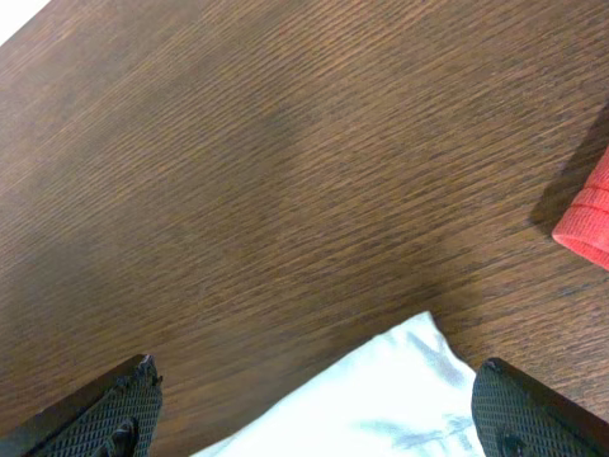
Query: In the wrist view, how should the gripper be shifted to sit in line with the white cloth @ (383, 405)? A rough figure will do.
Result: Move 2 cm to the right and 3 cm down.
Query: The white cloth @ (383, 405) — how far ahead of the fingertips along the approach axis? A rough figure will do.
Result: About 2 cm along the axis.
